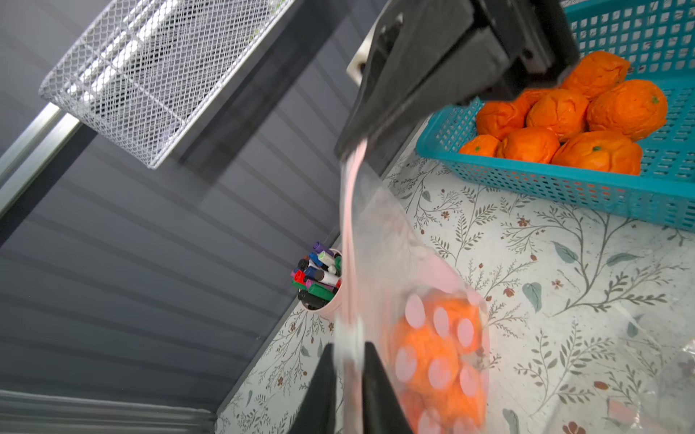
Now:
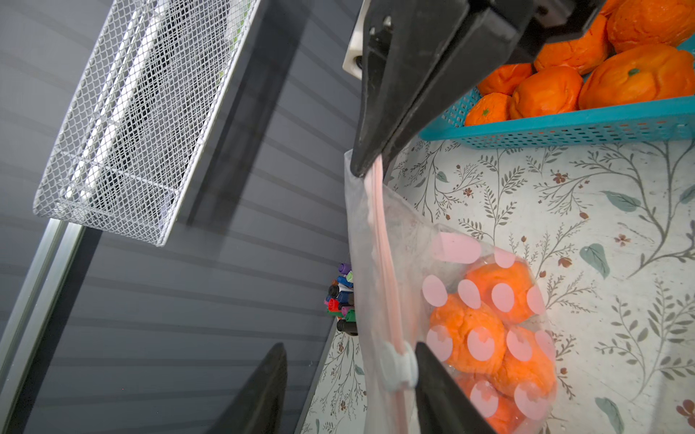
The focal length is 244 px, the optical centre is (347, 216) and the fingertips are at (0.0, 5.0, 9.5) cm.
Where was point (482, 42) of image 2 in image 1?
[479, 54]
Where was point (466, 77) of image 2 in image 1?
[459, 84]
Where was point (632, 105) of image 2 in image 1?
[590, 171]
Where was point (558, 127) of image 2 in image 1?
[531, 173]
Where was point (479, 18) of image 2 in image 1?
[479, 33]
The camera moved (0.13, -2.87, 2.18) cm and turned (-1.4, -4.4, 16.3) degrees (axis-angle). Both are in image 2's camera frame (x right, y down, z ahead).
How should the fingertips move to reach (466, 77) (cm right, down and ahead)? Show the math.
Same point in image 1: (459, 84)
Lens distortion: small
Without the rotation = (459, 84) rotated by (1.4, 4.4, -16.3) degrees = (439, 41)
Parallax in y = 41 - 77 = -36 px
Pixels from centre = 41 - 216 = -175 px
Depth = (focal length × move down - pixels from centre × move ahead) / parallax = (244 × (-2.87) - (-175) × 2.18) / (-36) = (-700.28 - (-381.5)) / (-36) = -318.78 / (-36) = 8.9 cm
Right of the camera ≈ 4.3 cm
Down from the camera ≈ -4.7 cm
From the fingertips = (right, down, depth) - fingertips = (4.3, -4.7, 8.9) - (0.0, 5.0, 9.5) = (4.3, -9.7, -0.6) cm
Between the fingers? no
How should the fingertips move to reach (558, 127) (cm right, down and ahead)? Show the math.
Same point in image 1: (531, 173)
Lens distortion: small, but non-square pixels can throw off triangulation
Depth ≈ 22.2 cm
Right of the camera ≈ 19.2 cm
Down from the camera ≈ -7.7 cm
From the fingertips = (right, down, depth) - fingertips = (19.2, -7.7, 22.2) - (0.0, 5.0, 9.5) = (19.2, -12.7, 12.7) cm
Between the fingers? no
